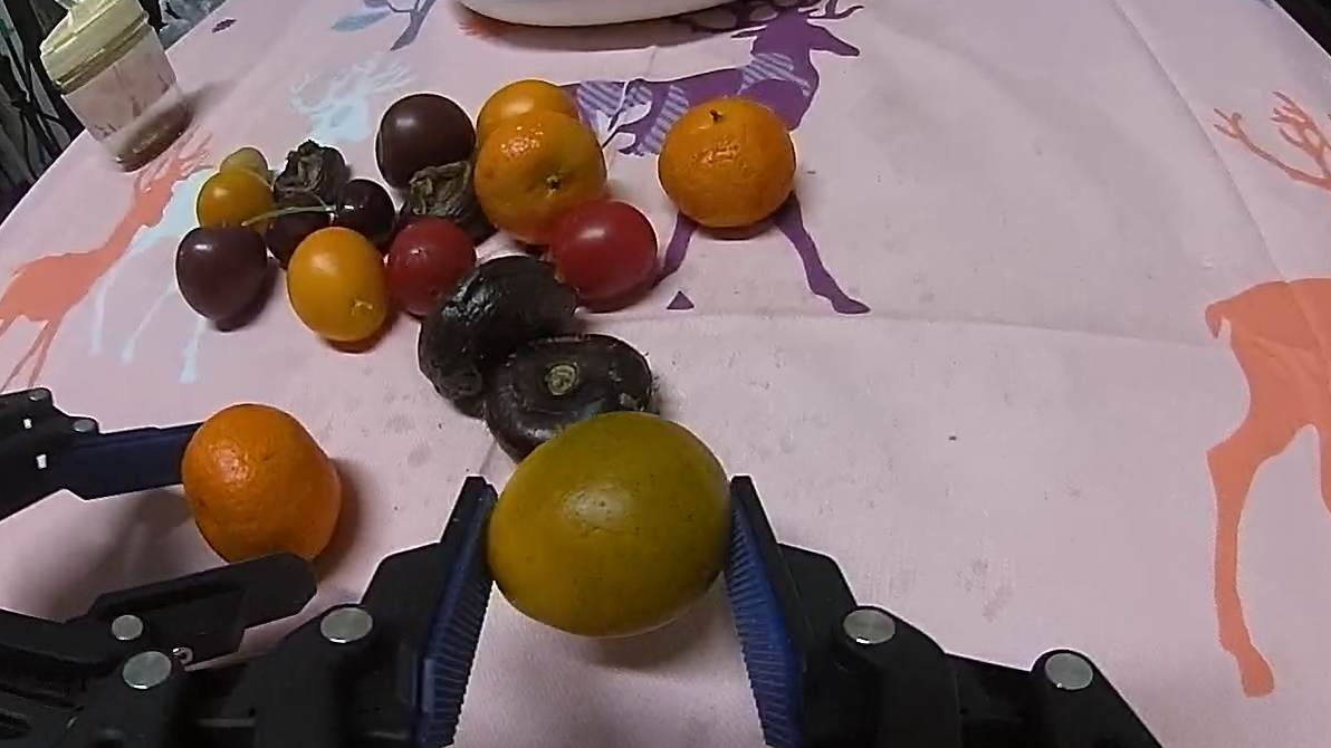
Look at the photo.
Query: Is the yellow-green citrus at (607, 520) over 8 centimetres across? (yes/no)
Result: no
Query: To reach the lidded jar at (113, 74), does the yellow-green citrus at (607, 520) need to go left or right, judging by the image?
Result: left
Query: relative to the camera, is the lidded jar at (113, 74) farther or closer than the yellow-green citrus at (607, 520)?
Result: farther
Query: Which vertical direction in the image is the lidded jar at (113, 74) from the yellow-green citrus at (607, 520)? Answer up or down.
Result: up
